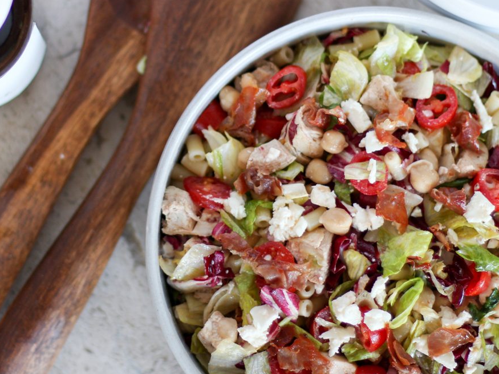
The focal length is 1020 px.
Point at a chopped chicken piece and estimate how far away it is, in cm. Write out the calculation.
Pixel: (313, 254)
Edge pixels: (309, 232), (320, 292)
Apparent span = sqrt((320 - 309)^2 + (292 - 232)^2) = 61 px
Real span: about 2.6 cm
Depth = focal length * real span / apparent span = 1020 * 2.6 / 61 = 43.5 cm
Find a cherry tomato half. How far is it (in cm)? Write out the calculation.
Pixel: (207, 191)
Edge pixels: (183, 183), (226, 198)
Apparent span = sqrt((226 - 183)^2 + (198 - 183)^2) = 46 px
Real span: about 2.1 cm
Depth = focal length * real span / apparent span = 1020 * 2.1 / 46 = 46.6 cm
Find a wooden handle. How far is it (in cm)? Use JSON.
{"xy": [23, 205], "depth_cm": 49.7}
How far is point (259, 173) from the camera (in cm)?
44.8
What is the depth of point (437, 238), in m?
0.445
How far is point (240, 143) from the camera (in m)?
0.469
